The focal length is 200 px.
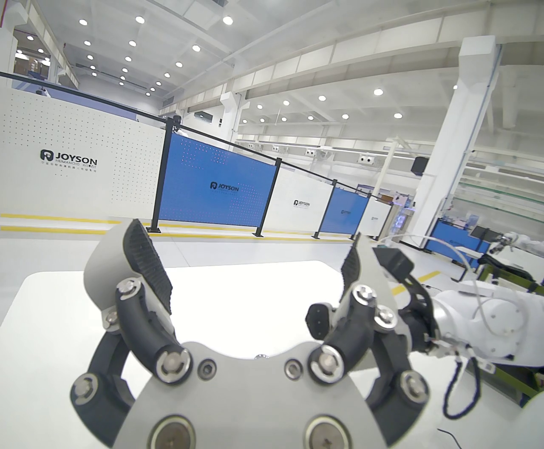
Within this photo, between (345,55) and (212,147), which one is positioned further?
(345,55)

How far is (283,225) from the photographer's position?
11.083ft

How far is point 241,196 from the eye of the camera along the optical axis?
8.862 ft

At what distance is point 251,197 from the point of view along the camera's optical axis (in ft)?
9.18

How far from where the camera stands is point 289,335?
1.498 ft

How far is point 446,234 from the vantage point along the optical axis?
4998 millimetres

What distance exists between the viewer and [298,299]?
61.1 centimetres

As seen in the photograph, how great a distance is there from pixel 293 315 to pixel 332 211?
378.0cm

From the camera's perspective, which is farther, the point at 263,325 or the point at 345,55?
the point at 345,55

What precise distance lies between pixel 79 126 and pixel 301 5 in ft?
23.34

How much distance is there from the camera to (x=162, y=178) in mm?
2077

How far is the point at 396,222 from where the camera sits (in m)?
5.25

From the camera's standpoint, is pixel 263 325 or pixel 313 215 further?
pixel 313 215

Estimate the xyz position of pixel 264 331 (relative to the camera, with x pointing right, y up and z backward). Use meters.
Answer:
(0.016, -0.234, -0.448)

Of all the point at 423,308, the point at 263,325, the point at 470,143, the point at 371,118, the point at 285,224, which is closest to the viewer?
the point at 423,308

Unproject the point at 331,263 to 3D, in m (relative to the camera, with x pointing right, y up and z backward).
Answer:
(1.035, -0.517, -2.816)

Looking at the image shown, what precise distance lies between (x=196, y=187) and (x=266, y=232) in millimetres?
1410

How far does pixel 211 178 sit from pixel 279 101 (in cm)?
782.3

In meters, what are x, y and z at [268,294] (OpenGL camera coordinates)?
(0.032, -0.199, -0.595)

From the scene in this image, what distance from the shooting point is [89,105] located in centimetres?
162.1

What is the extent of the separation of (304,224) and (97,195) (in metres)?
3.01

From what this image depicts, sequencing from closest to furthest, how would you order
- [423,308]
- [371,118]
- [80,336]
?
[423,308]
[80,336]
[371,118]

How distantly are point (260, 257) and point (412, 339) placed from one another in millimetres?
2126
